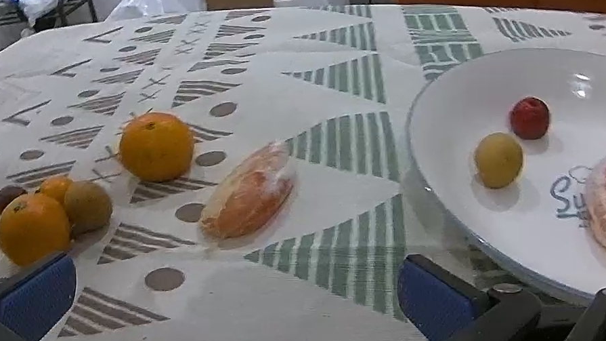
Q: Would you mind estimating how wide the tiny orange fruit @ [157, 142] is?
A: Looks like 4.2 cm.
Q: Estimate depth: the tiny orange fruit @ [157, 142].
A: Estimated at 27.6 cm.
Q: If you stretched a string from the tiny orange fruit @ [157, 142] straight to the red fruit @ [529, 118], how long would it be?
A: Around 21.0 cm, point to point.
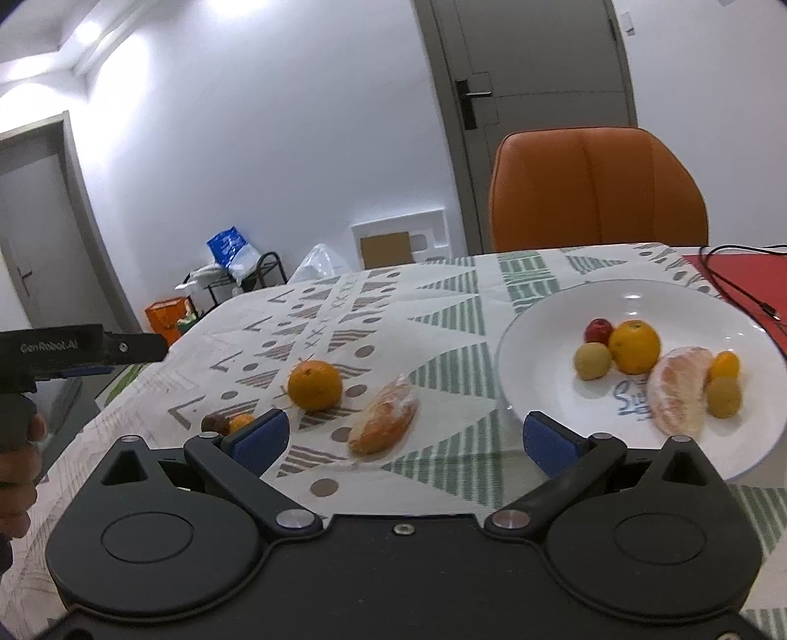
Q: Estimate depth: the tiny orange fruit @ [315, 381].
A: Estimated at 26.5 cm.
Q: If you stretched a string from the tiny orange fruit @ [315, 381] straight to the red fruit @ [599, 330], how long would it be?
A: Around 21.4 cm, point to point.
